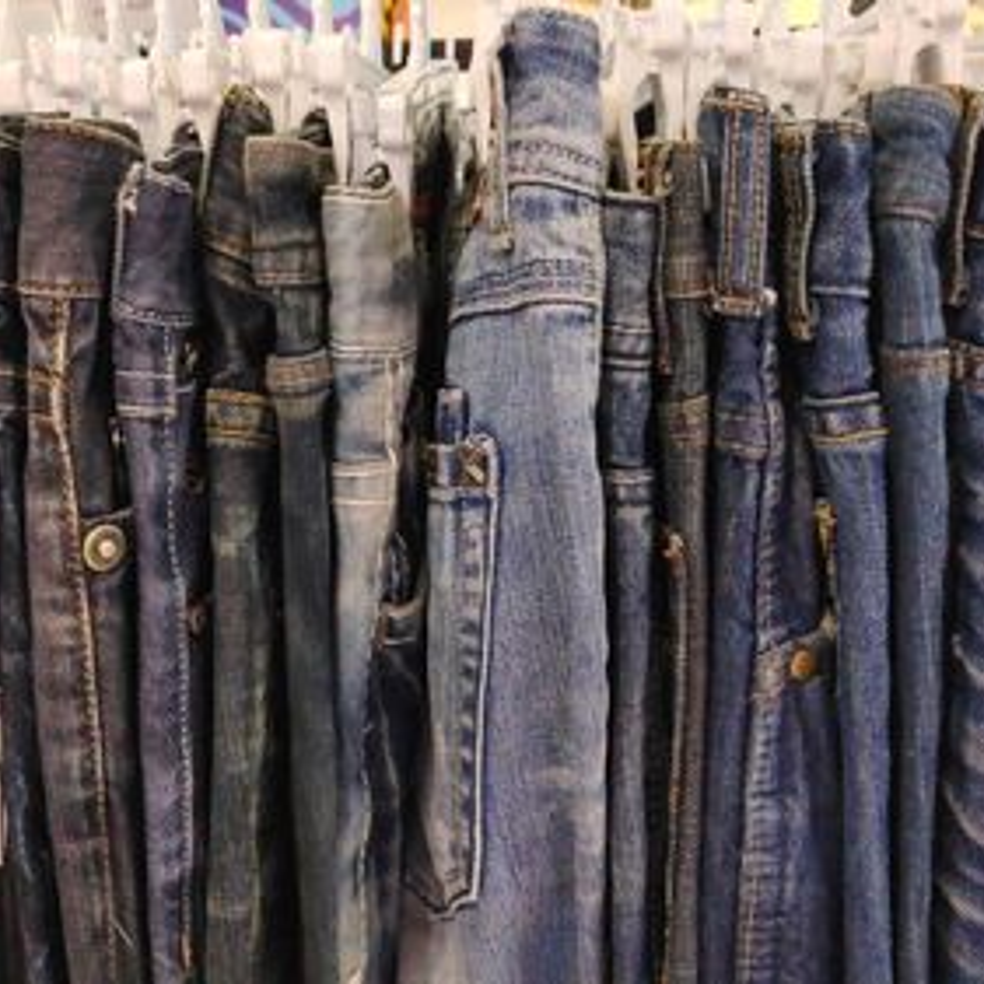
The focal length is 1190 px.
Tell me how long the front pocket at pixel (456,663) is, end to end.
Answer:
Estimated 13.4 cm.
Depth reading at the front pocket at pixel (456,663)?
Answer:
I'd estimate 31.0 cm.
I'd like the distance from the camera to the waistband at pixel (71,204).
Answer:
Close to 30.7 cm.
